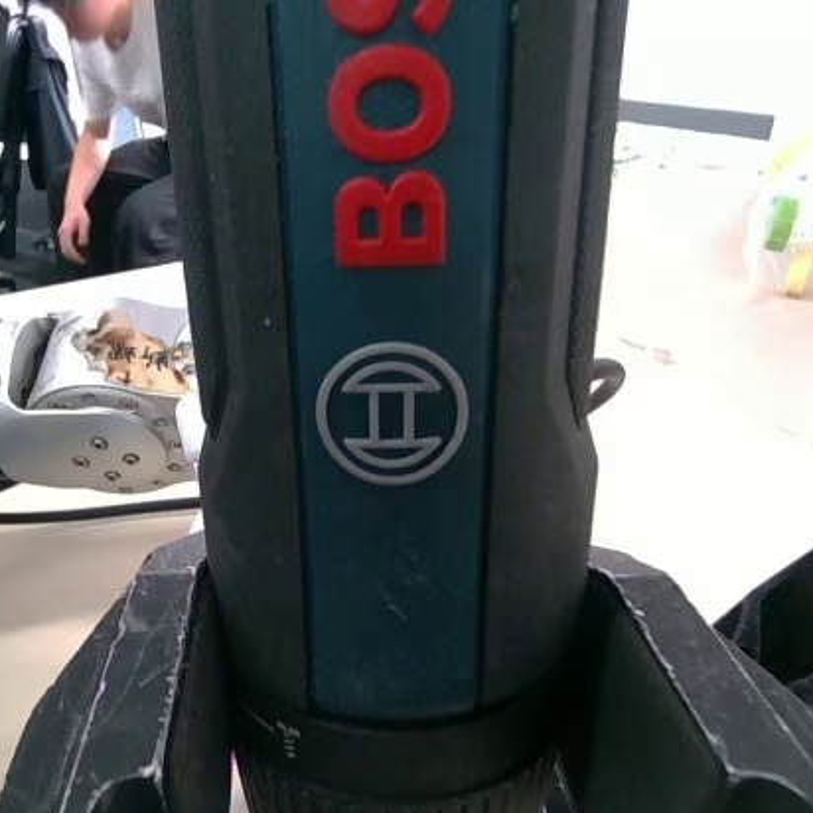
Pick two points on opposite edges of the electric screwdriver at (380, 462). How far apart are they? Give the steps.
True size ≈ 3.4 cm
Endpoints: (202, 462), (594, 462)
Size in pixels = 594 − 202 = 392 px
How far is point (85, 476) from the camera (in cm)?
27.4
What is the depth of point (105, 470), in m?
0.27
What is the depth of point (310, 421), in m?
0.06
